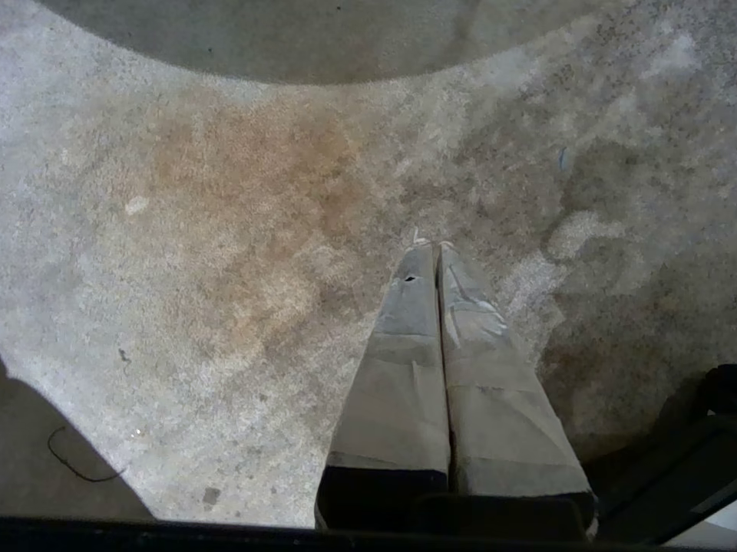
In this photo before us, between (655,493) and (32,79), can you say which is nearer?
(655,493)

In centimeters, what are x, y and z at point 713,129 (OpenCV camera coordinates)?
(34.5, -14.6, 48.2)

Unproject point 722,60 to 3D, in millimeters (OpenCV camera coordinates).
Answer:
(349, -213, 475)

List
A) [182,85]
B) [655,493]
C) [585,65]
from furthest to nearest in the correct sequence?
1. [182,85]
2. [585,65]
3. [655,493]

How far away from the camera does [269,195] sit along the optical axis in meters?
0.528

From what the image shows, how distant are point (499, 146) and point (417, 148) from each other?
84 millimetres

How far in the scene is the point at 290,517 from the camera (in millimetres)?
561

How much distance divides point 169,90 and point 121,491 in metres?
0.455

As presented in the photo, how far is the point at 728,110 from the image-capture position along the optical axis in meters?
0.479

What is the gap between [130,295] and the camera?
55.4 cm

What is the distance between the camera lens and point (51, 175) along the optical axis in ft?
1.798

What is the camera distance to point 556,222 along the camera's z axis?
0.505 metres

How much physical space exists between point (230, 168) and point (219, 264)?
103 mm

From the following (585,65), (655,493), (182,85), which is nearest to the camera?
(655,493)

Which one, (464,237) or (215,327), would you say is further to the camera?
(215,327)

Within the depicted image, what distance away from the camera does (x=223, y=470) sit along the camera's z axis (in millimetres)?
566

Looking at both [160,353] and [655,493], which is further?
[160,353]

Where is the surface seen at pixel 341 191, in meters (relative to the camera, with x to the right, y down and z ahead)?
(-0.028, -0.088, 0.521)

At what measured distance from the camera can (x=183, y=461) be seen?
56.9 centimetres

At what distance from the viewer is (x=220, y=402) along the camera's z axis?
1.828 feet

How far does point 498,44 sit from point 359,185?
0.197 m

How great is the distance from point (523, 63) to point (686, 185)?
8.15 inches

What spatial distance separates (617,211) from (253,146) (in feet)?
1.254
